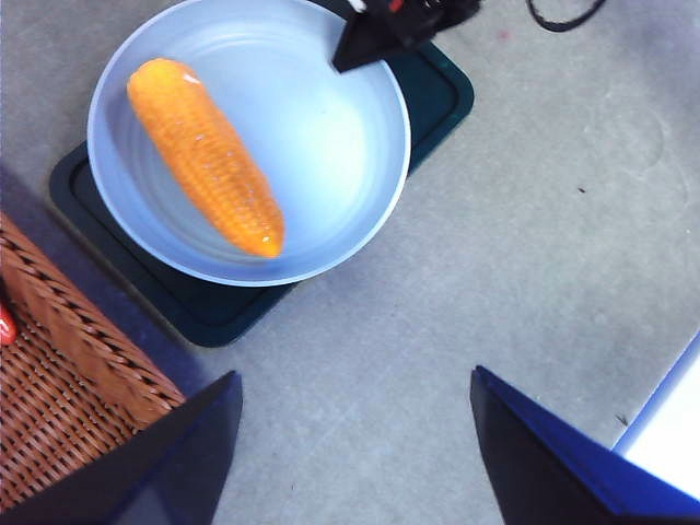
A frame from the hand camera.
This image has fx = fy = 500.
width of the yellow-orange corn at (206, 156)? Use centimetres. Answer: Close to 4.6 centimetres.
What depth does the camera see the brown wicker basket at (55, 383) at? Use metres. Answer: Approximately 0.299 metres.
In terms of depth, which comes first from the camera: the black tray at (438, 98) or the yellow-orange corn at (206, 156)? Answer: The yellow-orange corn, I think.
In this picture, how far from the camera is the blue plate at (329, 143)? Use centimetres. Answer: I'd say 35.9 centimetres.
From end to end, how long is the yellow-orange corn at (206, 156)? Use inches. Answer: 5.5 inches, roughly.
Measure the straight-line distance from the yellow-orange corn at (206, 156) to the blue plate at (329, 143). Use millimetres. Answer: My estimate is 97 millimetres.
